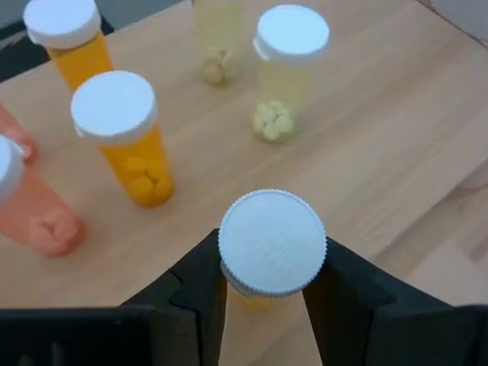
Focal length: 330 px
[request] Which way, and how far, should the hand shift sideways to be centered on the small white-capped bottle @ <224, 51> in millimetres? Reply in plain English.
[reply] Probably 14 mm to the left.
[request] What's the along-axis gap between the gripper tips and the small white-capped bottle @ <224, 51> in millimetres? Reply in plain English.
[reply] Something like 85 mm.
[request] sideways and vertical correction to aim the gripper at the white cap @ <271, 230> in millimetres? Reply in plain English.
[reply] 0 mm to the right and 17 mm up.
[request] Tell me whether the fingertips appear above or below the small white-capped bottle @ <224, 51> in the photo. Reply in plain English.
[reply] In the photo, the fingertips are below the small white-capped bottle @ <224, 51>.
